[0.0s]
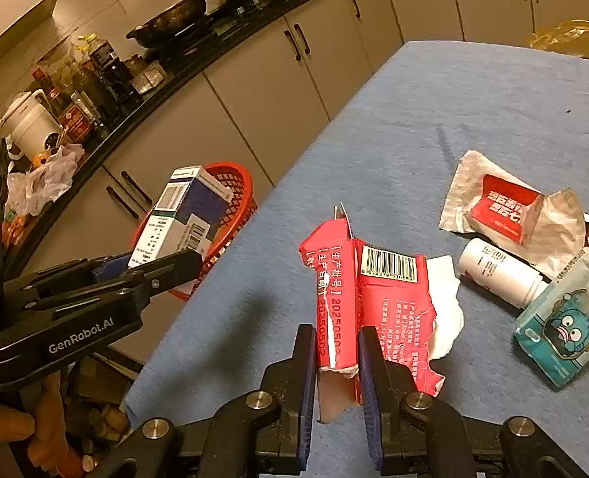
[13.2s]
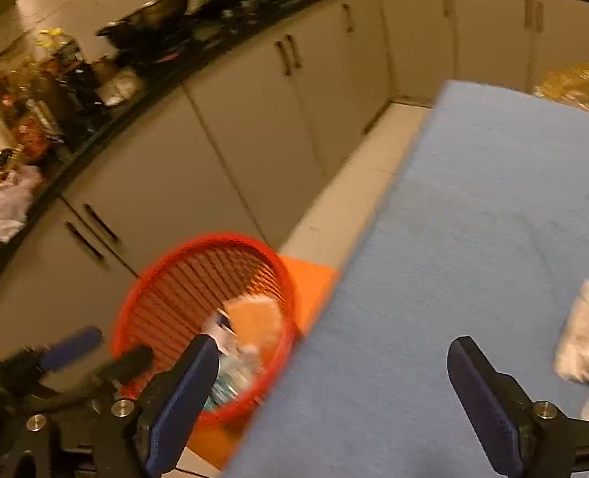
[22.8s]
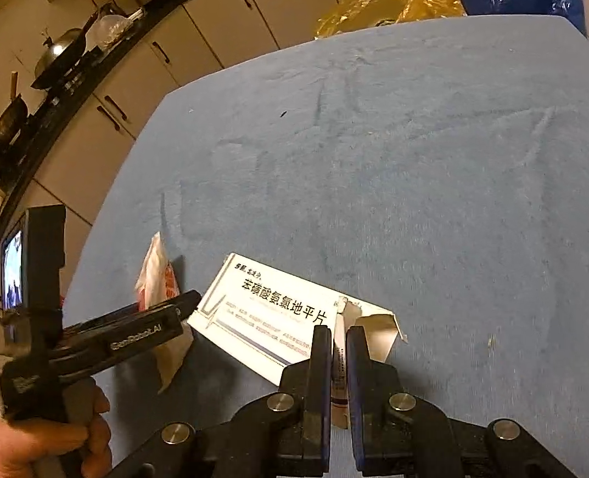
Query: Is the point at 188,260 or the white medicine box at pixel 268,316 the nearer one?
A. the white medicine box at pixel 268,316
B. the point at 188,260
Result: A. the white medicine box at pixel 268,316
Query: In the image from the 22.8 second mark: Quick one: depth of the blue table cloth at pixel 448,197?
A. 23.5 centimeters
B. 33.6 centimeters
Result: A. 23.5 centimeters
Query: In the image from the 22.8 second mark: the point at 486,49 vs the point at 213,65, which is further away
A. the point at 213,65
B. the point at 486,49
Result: A. the point at 213,65
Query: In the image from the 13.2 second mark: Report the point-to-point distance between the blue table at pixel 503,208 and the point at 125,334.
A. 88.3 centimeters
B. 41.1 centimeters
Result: B. 41.1 centimeters
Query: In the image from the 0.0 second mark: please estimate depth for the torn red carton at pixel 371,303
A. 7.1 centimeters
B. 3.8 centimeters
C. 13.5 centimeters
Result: C. 13.5 centimeters
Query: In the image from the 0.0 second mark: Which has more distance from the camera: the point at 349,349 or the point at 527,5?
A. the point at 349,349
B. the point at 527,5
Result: B. the point at 527,5
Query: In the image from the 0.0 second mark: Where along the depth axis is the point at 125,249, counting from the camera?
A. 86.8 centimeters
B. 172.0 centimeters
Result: A. 86.8 centimeters
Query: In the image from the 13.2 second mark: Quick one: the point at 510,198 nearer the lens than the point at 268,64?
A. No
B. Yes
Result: B. Yes
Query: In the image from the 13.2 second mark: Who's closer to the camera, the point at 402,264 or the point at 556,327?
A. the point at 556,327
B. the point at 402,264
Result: A. the point at 556,327
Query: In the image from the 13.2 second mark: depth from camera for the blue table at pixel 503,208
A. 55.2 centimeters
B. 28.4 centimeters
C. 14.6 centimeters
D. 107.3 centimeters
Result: B. 28.4 centimeters
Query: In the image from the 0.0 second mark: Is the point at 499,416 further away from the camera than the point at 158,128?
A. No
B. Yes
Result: A. No
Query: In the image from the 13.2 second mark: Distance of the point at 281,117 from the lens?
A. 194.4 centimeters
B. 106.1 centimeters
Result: B. 106.1 centimeters
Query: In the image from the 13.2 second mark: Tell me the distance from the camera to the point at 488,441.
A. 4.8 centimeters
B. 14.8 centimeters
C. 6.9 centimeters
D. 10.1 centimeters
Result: C. 6.9 centimeters
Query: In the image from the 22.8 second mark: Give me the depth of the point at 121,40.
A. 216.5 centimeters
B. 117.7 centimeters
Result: B. 117.7 centimeters
